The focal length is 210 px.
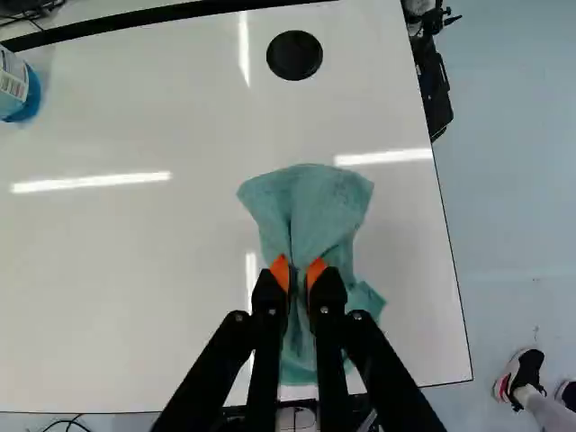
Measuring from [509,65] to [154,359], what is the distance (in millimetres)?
1980

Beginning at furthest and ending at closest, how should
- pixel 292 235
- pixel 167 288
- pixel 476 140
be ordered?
1. pixel 476 140
2. pixel 167 288
3. pixel 292 235

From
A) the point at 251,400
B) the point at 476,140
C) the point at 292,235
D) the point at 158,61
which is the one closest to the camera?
the point at 251,400

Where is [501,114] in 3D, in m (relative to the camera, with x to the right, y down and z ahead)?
(1.118, -0.588, 1.133)

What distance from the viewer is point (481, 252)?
3.453 feet

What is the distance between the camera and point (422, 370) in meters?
0.28

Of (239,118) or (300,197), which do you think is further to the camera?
(239,118)

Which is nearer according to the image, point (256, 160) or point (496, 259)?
point (256, 160)

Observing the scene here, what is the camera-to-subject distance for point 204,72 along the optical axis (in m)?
0.34

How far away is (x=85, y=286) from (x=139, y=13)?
0.45 meters

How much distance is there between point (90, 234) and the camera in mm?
310

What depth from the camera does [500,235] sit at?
1.06m

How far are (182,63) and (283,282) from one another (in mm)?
402

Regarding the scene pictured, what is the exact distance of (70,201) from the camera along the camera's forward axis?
1.039 ft

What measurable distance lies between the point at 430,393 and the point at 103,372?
1.27 metres

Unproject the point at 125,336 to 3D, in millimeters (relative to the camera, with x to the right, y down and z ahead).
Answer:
(-236, 157, 291)

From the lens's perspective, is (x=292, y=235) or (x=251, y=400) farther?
(x=292, y=235)

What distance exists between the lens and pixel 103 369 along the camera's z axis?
286mm

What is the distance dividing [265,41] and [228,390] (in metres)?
0.45

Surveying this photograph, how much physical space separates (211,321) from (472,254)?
1251 millimetres

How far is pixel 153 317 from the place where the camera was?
294mm

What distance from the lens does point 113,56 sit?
1.135ft

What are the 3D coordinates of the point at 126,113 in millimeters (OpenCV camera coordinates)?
(-267, -172, 333)
